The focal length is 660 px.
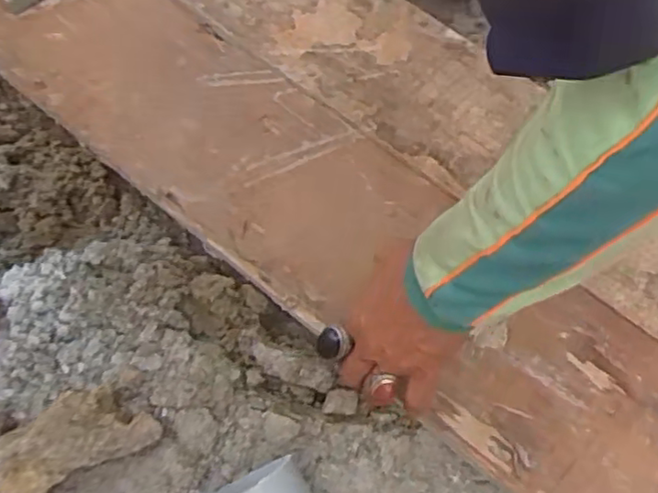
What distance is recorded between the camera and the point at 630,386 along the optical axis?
55.3cm

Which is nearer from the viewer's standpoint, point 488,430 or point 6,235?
point 488,430

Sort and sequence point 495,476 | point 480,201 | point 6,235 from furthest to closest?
point 6,235, point 495,476, point 480,201

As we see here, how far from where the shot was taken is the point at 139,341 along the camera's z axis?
621 mm

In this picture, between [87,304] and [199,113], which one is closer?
[87,304]

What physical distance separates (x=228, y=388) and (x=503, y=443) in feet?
0.80

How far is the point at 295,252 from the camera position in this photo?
660 millimetres

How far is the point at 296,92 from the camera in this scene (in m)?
0.75

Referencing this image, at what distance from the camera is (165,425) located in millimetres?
597

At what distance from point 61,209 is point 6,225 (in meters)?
0.05

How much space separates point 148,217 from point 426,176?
1.008 feet

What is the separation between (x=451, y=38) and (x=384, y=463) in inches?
19.12

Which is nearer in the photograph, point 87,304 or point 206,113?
point 87,304

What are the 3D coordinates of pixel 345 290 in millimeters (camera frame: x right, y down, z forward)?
(18, 41, 625)

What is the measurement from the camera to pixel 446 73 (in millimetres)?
753

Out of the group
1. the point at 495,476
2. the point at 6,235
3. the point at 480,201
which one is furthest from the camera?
the point at 6,235

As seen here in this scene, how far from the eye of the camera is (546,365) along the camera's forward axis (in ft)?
1.87

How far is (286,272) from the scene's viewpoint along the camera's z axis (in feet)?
2.13

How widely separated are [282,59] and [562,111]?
21.69 inches

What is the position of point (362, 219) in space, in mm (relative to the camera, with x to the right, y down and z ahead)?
(35, -27, 667)

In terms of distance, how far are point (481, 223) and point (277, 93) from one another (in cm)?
43.9

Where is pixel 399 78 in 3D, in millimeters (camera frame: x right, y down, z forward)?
(82, -189, 754)

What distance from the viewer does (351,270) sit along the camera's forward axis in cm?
63.6
